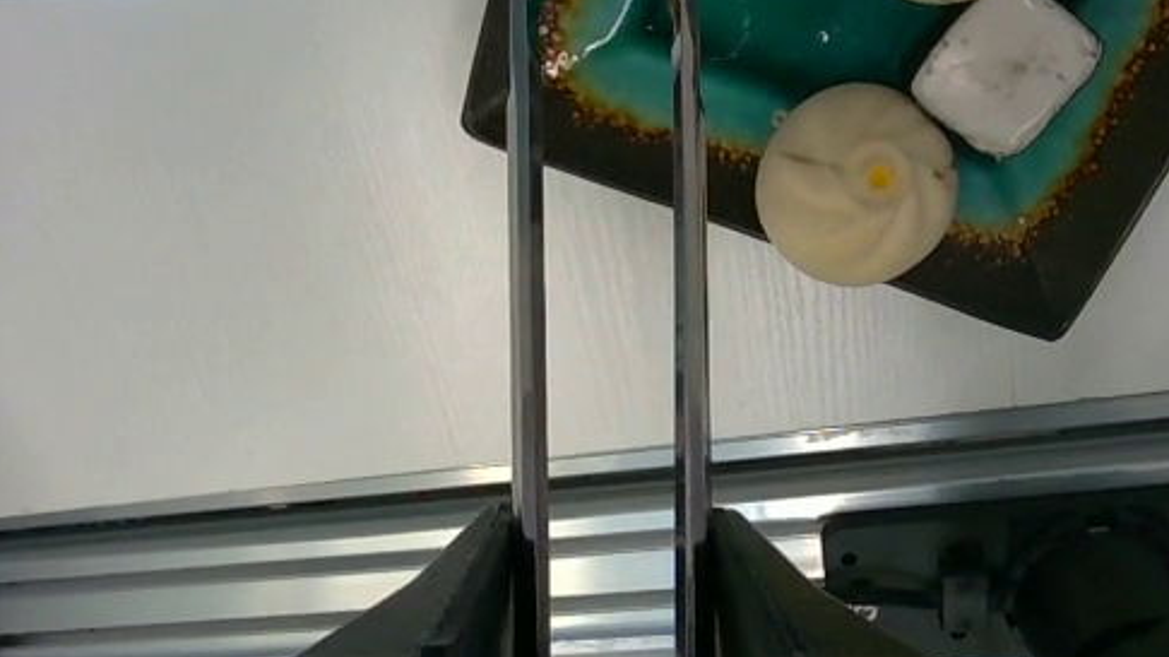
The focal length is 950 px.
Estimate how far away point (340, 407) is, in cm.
37.7
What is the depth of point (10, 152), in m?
0.346
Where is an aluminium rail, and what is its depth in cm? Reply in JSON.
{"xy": [924, 448], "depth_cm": 36.2}
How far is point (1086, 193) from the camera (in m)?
0.288
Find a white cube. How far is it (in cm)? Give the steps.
Position in the image: (1009, 66)
Edges: (955, 25), (1057, 112)
Size in pixels = sqrt((1057 - 955)**2 + (112 - 25)**2) = 134 px
Physical size ~ 3.8 cm
Distance = focal length * physical size / size in pixels = 950 * 3.8 / 134 = 26.9 cm
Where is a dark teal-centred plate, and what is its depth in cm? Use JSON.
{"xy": [1045, 277], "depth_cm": 29.9}
